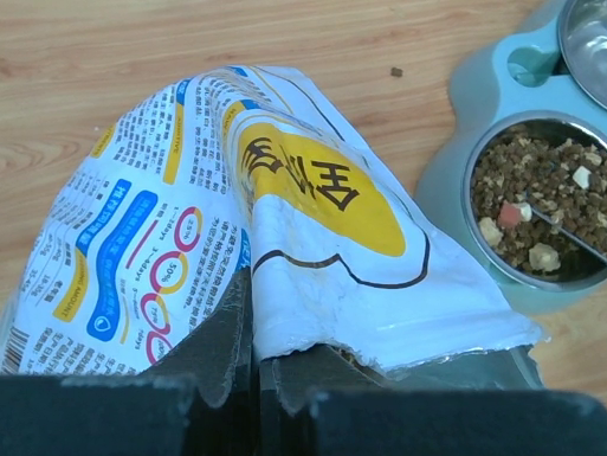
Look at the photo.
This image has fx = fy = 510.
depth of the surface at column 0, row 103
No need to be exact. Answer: approximately 0.39 m
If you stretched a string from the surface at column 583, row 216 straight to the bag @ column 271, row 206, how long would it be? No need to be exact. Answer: approximately 0.32 m
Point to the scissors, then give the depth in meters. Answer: I don't see the scissors anywhere in the frame.
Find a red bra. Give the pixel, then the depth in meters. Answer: I can't find the red bra in this picture.
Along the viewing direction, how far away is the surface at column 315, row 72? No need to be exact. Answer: approximately 0.43 m
